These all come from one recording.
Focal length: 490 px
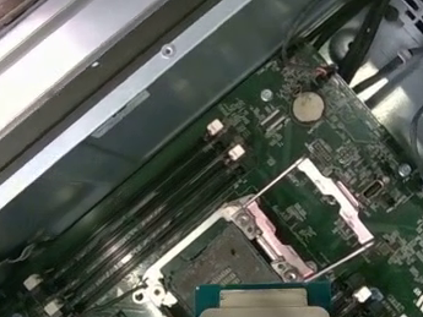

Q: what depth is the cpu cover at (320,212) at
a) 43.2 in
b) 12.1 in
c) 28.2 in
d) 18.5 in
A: b) 12.1 in
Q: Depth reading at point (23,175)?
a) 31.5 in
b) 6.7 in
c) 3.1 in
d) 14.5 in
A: b) 6.7 in
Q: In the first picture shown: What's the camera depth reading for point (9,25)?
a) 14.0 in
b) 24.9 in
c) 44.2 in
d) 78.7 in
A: a) 14.0 in
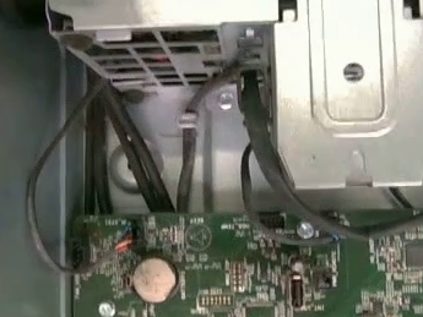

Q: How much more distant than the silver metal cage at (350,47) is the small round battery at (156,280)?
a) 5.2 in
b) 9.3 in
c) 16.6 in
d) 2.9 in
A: d) 2.9 in
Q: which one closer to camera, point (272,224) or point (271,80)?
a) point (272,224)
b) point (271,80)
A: b) point (271,80)
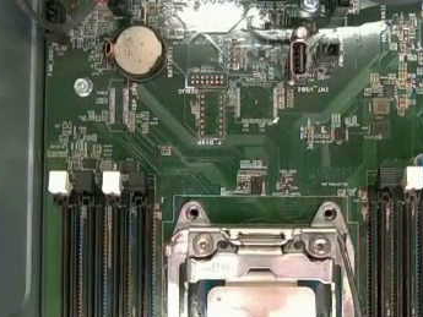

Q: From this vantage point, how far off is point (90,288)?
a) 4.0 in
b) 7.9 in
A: b) 7.9 in
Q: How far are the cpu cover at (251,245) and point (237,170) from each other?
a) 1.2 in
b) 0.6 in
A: a) 1.2 in
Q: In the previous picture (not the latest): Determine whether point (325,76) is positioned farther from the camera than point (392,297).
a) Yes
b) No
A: b) No
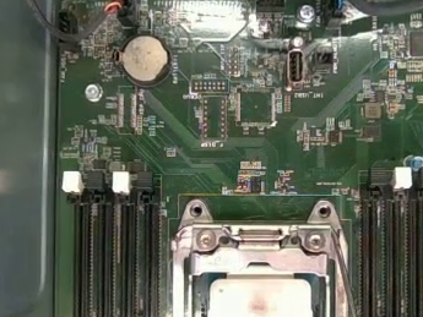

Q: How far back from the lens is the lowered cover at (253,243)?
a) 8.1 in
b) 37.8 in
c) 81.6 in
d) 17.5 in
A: a) 8.1 in
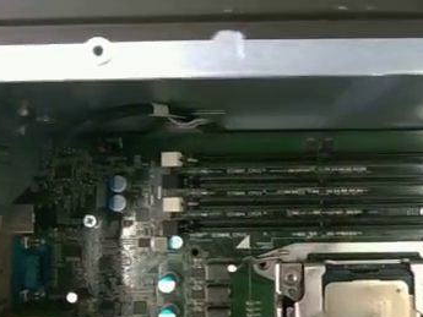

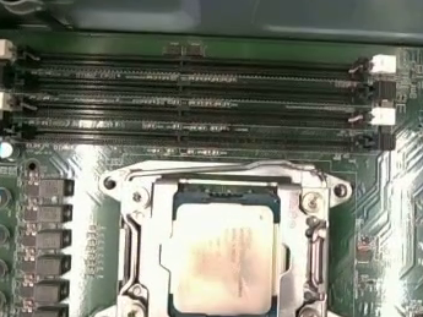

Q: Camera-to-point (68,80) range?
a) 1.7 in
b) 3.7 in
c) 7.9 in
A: c) 7.9 in
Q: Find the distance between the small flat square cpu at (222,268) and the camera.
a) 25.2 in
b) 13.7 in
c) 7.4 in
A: c) 7.4 in
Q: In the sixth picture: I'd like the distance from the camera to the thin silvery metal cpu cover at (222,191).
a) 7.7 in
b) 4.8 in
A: a) 7.7 in
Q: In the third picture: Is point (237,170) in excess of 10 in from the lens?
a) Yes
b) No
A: b) No
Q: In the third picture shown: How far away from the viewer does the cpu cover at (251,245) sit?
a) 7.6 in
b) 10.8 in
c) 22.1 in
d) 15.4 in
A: a) 7.6 in
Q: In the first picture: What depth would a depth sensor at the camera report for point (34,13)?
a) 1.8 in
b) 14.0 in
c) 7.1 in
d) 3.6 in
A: b) 14.0 in
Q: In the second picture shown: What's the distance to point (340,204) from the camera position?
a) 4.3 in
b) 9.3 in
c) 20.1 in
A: b) 9.3 in
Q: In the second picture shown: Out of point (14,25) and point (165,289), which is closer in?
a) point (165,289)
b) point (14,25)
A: b) point (14,25)
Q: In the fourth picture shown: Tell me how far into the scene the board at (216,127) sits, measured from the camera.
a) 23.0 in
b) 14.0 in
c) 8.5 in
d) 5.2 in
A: c) 8.5 in
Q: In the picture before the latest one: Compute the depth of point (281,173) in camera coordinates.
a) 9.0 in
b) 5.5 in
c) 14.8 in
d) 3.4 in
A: a) 9.0 in
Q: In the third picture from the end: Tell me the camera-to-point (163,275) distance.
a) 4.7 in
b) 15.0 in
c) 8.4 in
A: c) 8.4 in
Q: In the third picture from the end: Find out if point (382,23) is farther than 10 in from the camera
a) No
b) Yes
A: a) No
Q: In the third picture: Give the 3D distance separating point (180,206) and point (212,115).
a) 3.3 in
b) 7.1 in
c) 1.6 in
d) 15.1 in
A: c) 1.6 in
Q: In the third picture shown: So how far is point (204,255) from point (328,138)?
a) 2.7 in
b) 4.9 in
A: a) 2.7 in
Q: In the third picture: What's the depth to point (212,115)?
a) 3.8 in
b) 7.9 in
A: b) 7.9 in
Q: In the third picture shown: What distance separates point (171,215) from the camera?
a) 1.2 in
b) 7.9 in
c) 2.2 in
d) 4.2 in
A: b) 7.9 in
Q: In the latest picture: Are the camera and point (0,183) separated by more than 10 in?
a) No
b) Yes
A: a) No
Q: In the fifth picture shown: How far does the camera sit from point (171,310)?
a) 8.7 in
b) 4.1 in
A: a) 8.7 in
